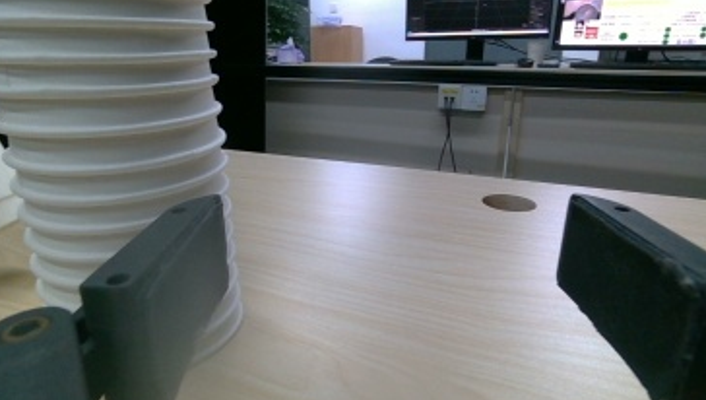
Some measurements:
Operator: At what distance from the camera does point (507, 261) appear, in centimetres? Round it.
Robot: 29 cm
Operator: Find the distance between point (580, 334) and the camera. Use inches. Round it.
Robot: 8 in
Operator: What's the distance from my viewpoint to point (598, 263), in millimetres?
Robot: 84 mm
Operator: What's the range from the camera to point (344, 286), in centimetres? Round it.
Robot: 26 cm
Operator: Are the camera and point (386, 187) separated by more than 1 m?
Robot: no
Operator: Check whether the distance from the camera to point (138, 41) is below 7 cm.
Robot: no
